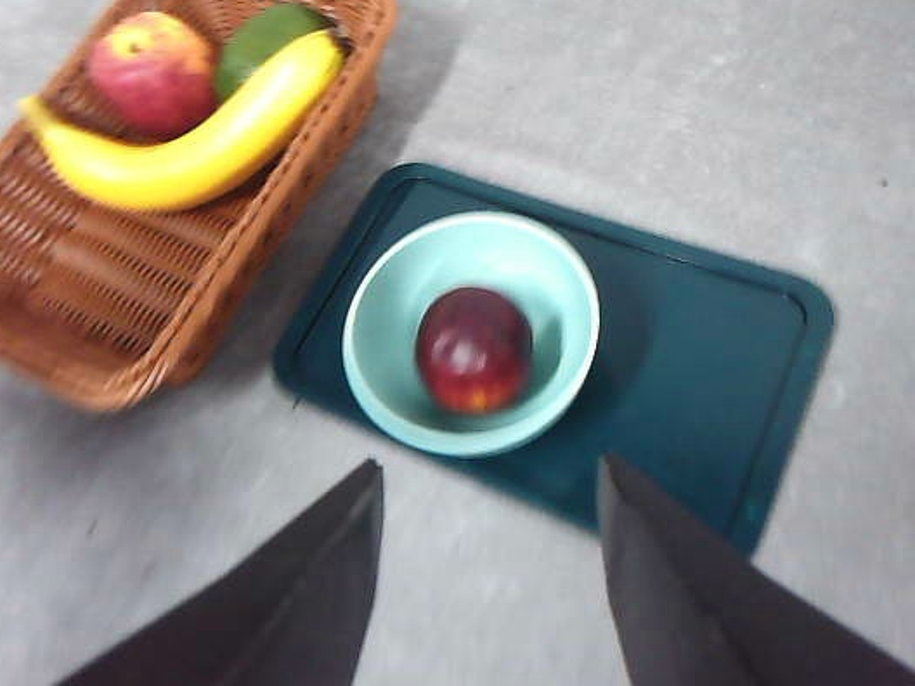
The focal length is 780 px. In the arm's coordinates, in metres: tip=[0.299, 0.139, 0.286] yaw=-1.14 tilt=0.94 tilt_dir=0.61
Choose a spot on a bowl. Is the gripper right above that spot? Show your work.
Bowl: at (378, 335)
Going straight down, the gripper lands at: (624, 668)
Gap right in the image ≈ -0.103 m
Gap up in the image ≈ 0.144 m
Image right, in the arm's axes = (cos(yaw), sin(yaw)) = (cos(-1.14), sin(-1.14)) = (0.418, -0.909)
Image up, in the arm's axes = (-sin(yaw), cos(yaw)) = (0.909, 0.418)
Move = gap right × image right + gap up × image up = -0.103 × (0.418, -0.909) + 0.144 × (0.909, 0.418) = (0.088, 0.154) m
Goal = tip + move = (0.299, 0.139) + (0.088, 0.154) = (0.387, 0.293) m
Length of the move = √(0.088² + 0.154²) = 0.177 m
Lined up (within 0.02 m)? 0.177 ≥ 0.02, so no
